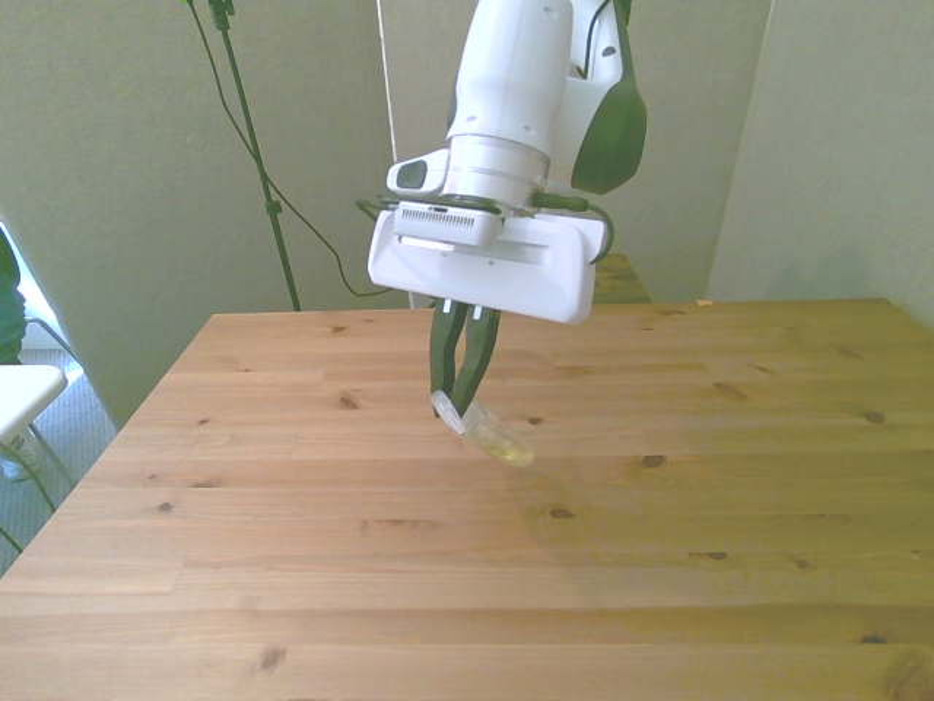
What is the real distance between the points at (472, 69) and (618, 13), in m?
0.258
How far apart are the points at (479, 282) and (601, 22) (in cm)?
33.3
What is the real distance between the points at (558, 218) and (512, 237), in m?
0.039
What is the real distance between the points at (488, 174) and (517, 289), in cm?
8.9
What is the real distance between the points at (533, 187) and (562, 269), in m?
0.072
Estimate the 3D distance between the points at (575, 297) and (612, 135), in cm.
17.6
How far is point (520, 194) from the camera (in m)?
0.438
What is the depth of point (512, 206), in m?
0.443
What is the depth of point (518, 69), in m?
0.421
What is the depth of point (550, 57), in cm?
42.7
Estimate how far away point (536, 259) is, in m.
0.437
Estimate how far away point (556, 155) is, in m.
0.517
